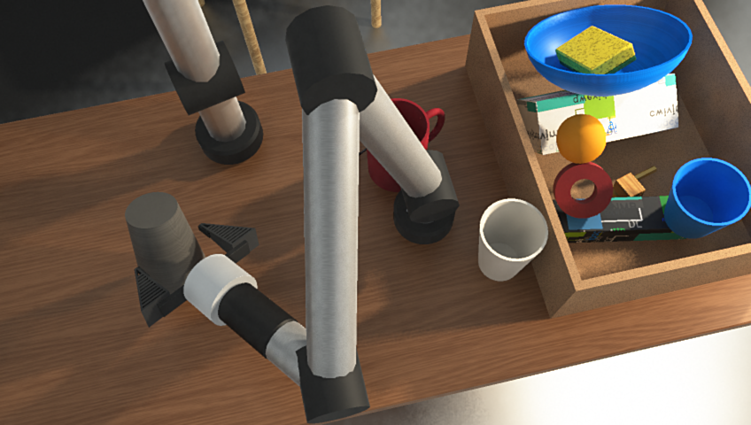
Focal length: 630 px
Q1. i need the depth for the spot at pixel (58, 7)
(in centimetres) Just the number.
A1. 190.2

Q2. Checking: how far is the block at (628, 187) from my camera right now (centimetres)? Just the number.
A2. 83.1

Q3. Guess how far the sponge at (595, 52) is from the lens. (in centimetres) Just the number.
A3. 79.1

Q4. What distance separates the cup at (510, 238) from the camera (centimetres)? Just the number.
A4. 81.7

